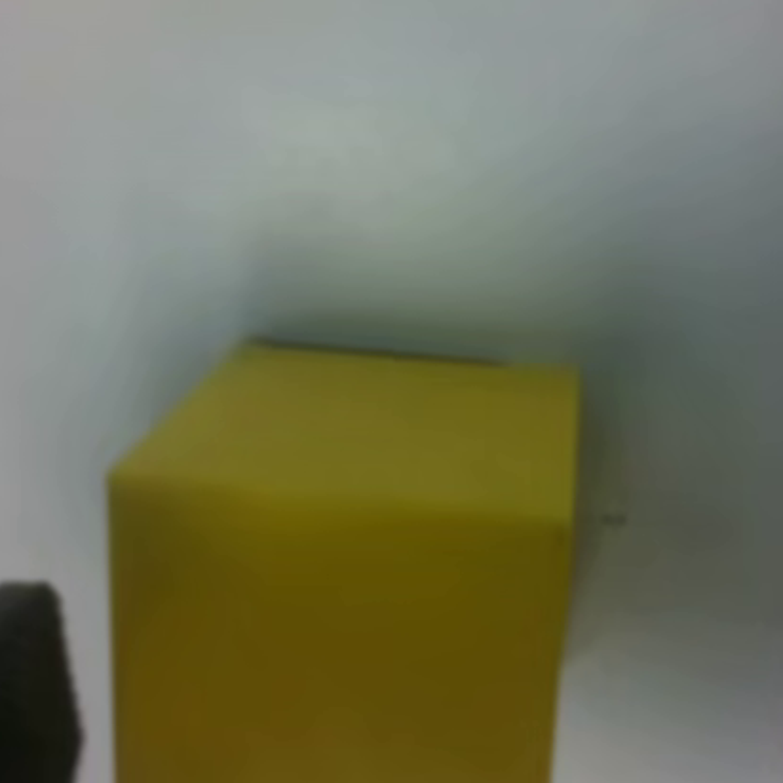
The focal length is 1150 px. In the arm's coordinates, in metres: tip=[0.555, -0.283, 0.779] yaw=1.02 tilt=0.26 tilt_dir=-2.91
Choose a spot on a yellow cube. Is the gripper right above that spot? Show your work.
Yellow cube: pixel (358, 563)
Spot straight below the gripper: (421, 622)
Error right in the image ≈ -0.003 m
Error up in the image ≈ 0.016 m
Image right, in the arm's axes = (cos(yaw), sin(yaw)) = (cos(1.02), sin(1.02)) = (0.523, 0.852)
Image up, in the arm's axes = (-sin(yaw), cos(yaw)) = (-0.852, 0.523)
Move = error right * image right + error up * image up = -0.003 * (0.523, 0.852) + 0.016 * (-0.852, 0.523) = (-0.015, 0.006) m
Goal = tip + move = (0.555, -0.283) + (-0.015, 0.006) = (0.540, -0.277) m
Length of the move = sqrt((-0.015)^2 + 0.006^2) = 0.016 m
Lined up (within 0.02 m)? 0.016 < 0.02, so yes
